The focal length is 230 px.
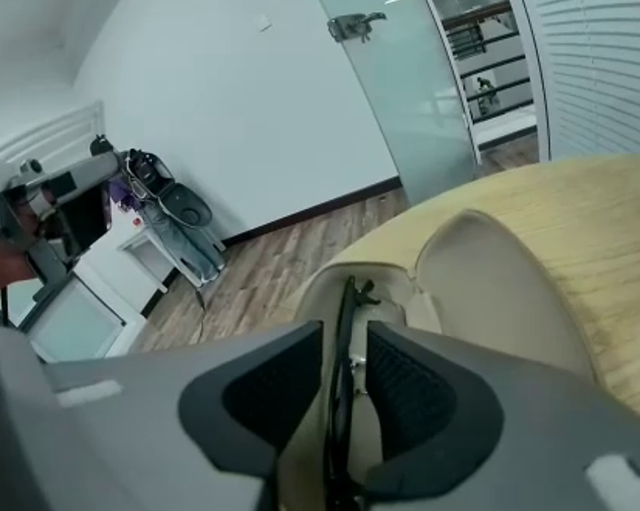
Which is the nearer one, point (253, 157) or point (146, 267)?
point (253, 157)

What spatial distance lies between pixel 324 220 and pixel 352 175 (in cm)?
42.8

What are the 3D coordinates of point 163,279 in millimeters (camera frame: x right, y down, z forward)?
(-1741, 320, 2436)

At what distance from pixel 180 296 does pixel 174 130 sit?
5.059 ft

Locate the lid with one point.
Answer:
(505, 282)

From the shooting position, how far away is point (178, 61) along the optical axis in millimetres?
1232

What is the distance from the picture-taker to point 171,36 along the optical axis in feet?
3.609

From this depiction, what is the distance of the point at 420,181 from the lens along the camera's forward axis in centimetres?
86.2

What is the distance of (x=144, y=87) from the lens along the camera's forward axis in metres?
1.410

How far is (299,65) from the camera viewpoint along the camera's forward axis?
3.800ft

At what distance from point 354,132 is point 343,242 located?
0.752 metres

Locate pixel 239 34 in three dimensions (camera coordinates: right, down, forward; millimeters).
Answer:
(-569, -1371, 1063)

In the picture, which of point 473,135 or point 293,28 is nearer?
point 293,28

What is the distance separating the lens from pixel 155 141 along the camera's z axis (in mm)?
1754

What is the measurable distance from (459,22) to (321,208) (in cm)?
167.9

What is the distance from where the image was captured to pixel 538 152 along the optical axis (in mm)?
1063

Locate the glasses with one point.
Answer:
[340, 428]

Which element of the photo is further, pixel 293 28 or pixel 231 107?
pixel 231 107

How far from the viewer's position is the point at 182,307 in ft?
6.726
